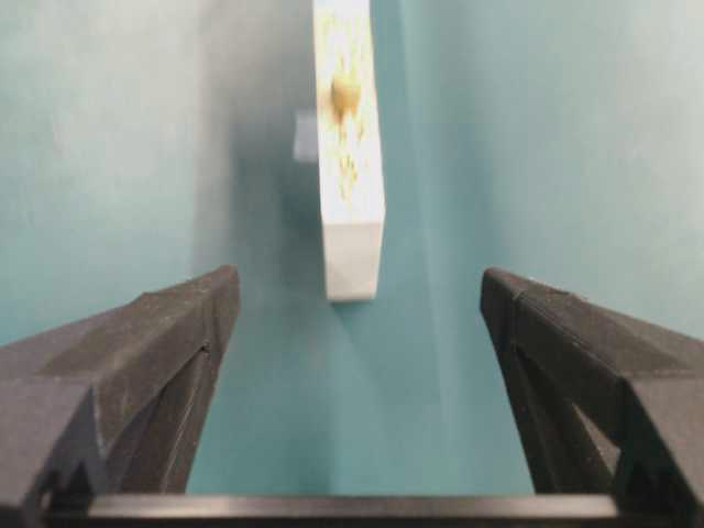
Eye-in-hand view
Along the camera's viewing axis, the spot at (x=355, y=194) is 182 mm out.
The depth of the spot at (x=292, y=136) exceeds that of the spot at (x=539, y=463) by 122 mm.
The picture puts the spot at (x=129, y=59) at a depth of 263 mm.
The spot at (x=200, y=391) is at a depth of 133 mm.
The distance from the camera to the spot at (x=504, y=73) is 260 mm.
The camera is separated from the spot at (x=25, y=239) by 236 mm.
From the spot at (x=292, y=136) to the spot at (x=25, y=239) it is 98 mm.
